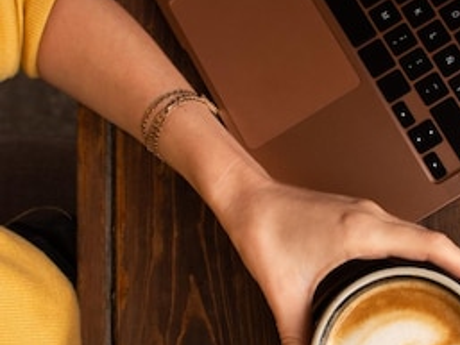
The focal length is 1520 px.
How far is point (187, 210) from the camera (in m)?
0.916
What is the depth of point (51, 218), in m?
1.093
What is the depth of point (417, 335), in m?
0.804
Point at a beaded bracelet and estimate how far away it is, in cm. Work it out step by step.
Pixel: (163, 113)
Edge pixels: (144, 134), (194, 92)
Span in the image = √((194 - 144)² + (134 - 92)²) = 65 px
Actual span ≈ 3.9 cm
Distance from the camera = focal length × actual span / span in the image = 1520 × 3.9 / 65 = 91.2 cm
